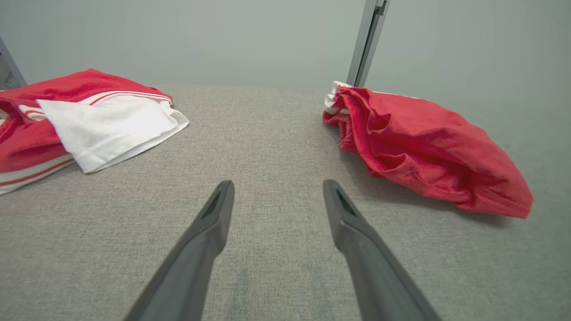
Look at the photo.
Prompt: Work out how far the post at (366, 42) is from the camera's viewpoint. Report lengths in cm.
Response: Somewhere near 62.1 centimeters.

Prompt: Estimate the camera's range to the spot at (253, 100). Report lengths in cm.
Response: Around 34.0 centimeters.

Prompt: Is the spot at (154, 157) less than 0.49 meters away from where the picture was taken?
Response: Yes.

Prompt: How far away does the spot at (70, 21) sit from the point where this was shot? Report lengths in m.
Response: It's roughly 0.507 meters from the lens.

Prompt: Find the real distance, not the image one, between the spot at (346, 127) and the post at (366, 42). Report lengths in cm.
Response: About 51.0 centimeters.

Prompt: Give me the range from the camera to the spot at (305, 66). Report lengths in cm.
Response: 63.8 centimeters.

